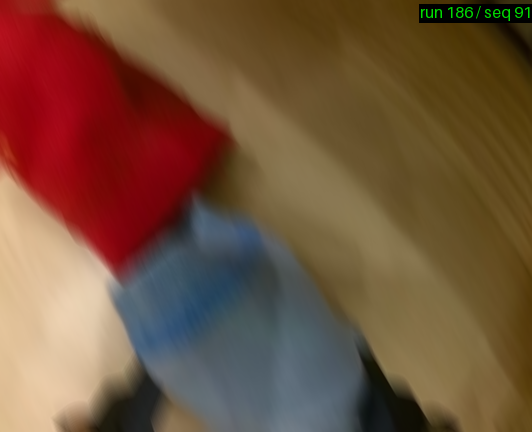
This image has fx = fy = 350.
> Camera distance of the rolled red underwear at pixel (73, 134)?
8.5 centimeters
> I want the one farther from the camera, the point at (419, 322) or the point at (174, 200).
the point at (419, 322)
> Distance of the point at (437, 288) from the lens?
14.9 centimeters
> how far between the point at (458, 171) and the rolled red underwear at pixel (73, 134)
17.4 centimeters
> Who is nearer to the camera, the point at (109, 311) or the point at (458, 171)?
the point at (109, 311)
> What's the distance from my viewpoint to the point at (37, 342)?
10.9 centimeters
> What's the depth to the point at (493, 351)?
14.8 centimeters
